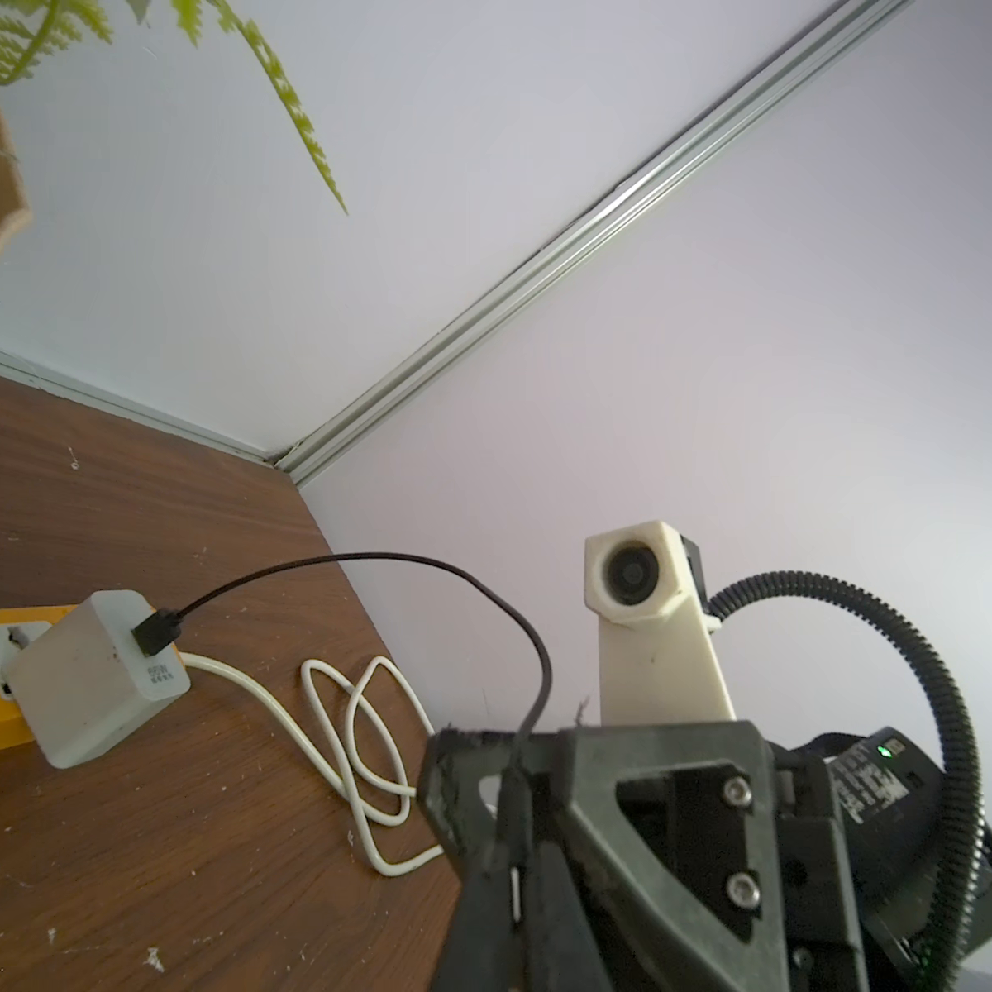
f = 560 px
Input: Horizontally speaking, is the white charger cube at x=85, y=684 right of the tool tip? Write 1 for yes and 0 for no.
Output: 0
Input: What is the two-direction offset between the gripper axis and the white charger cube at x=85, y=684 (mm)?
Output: 170mm left, 61mm down
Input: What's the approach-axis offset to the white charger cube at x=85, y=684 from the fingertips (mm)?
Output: 113mm
